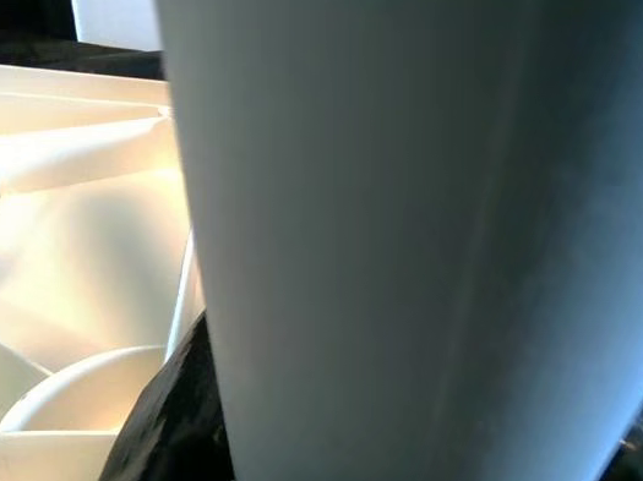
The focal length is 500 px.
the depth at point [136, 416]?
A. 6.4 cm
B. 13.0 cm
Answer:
A.
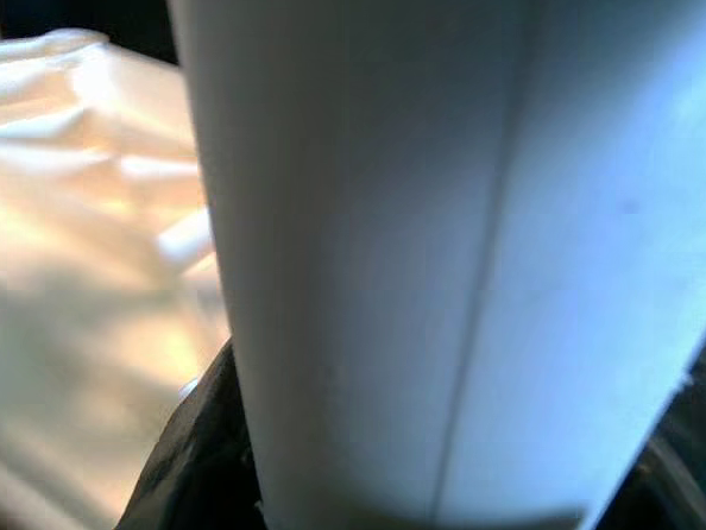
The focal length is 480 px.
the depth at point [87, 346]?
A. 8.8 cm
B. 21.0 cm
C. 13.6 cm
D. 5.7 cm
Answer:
B.
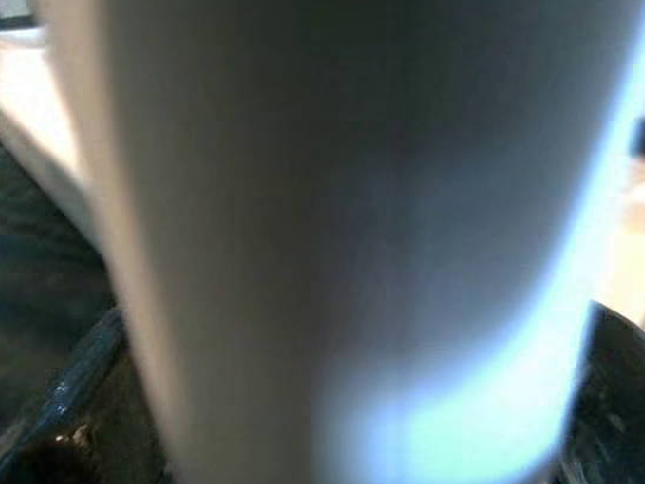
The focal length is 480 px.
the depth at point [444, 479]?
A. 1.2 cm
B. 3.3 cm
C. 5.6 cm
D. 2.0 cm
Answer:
C.
